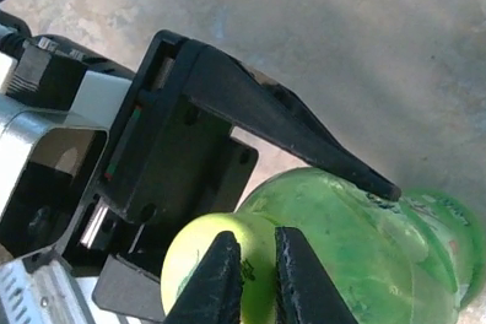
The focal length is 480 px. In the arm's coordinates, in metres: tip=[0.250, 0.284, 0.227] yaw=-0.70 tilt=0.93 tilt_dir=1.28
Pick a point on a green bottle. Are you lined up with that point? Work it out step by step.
Green bottle: at (405, 260)
Spot straight below the gripper: (259, 255)
Gap right in the picture: about 0.013 m
Gap up in the picture: about 0.000 m
Picture right, in the arm's axes = (cos(yaw), sin(yaw)) = (cos(-0.70), sin(-0.70)) = (0.765, -0.644)
Picture up, in the arm's axes = (-sin(yaw), cos(yaw)) = (0.644, 0.765)
Move = gap right * picture right + gap up * picture up = 0.013 * (0.765, -0.644) + 0.000 * (0.644, 0.765) = (0.010, -0.008) m
Goal = tip + move = (0.250, 0.284) + (0.010, -0.008) = (0.260, 0.276) m
Distance to move = sqrt(0.010^2 + (-0.008)^2) = 0.013 m
Lined up (within 0.02 m)? 0.013 < 0.02, so yes
